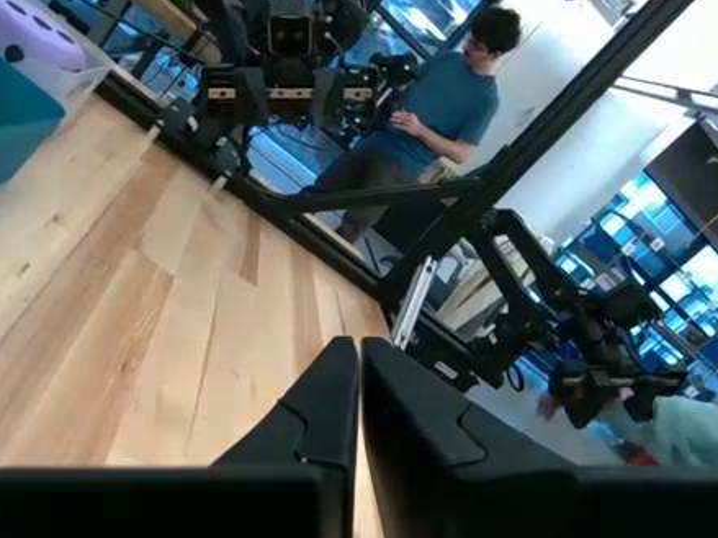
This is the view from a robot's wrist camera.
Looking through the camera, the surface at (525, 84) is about 449 cm away.
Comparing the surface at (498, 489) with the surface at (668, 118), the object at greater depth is the surface at (668, 118).
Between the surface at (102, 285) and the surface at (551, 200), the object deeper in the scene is the surface at (551, 200).
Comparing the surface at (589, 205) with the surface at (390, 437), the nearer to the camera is the surface at (390, 437).
